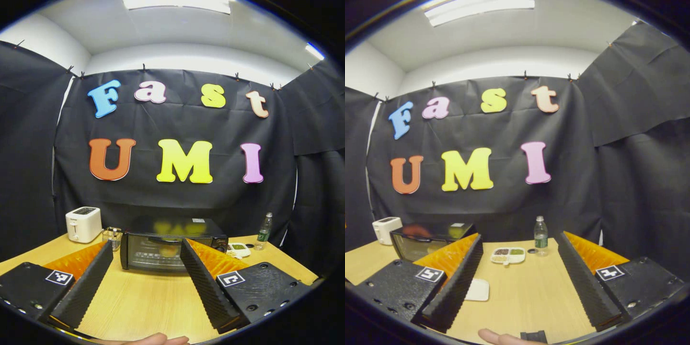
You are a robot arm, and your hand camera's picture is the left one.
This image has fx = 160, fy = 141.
[request] Tell me the distance from the viewpoint to the spot at [244, 272].
[reply] 2.7 in
[request] I want to know how far the spot at [91, 267] is from the camera.
[reply] 3.0 in
[request] what is distance of the spot at [220, 96] to the camera
[reply] 37.5 in
[request] Which is farther away in this picture, the spot at [161, 223] or the spot at [268, 134]?
[reply] The spot at [268, 134]
[request] What's the depth of the spot at [202, 200] in this frame?
[reply] 34.4 in
[request] Along the viewing direction, how far away is the spot at [253, 201]?
[reply] 34.7 in
[request] Please estimate how far the spot at [161, 223] lies from the spot at [253, 201].
[reply] 26.5 in
